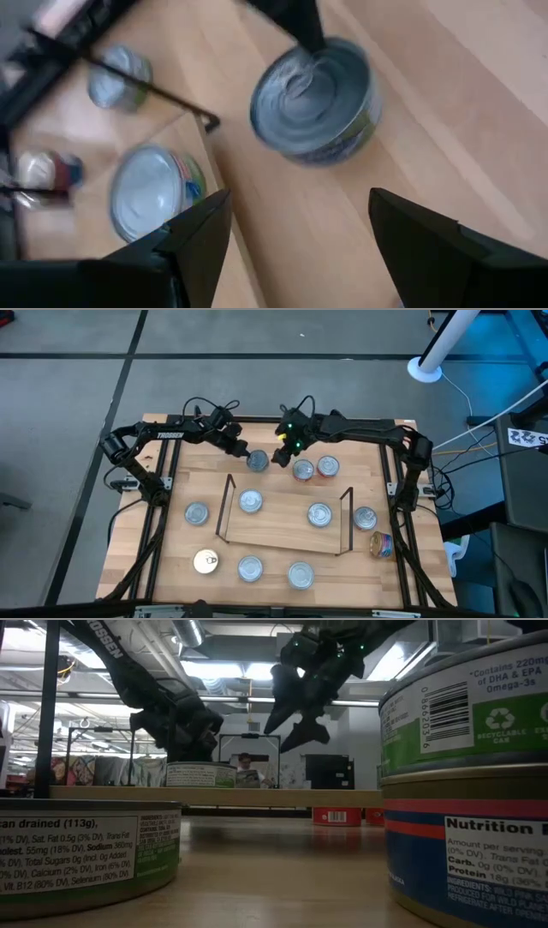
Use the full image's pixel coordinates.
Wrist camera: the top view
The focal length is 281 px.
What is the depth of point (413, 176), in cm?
22.5
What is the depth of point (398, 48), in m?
0.248
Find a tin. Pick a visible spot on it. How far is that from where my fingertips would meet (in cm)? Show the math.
Where the fingertips would meet: pixel (298, 202), depth: about 10.9 cm
Tin: pixel (316, 99), depth: about 18.1 cm
Ahead = object depth - fingertip depth = 18.1 - 10.9 = 7.2 cm
Right of the fingertips: about 1.9 cm
Down from the fingertips: about -5.4 cm
Distance = sqrt(ahead^2 + right^2 + down^2) = sqrt(7.2^2 + 1.9^2 + (-5.4)^2) = 9.2 cm
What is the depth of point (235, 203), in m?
0.293
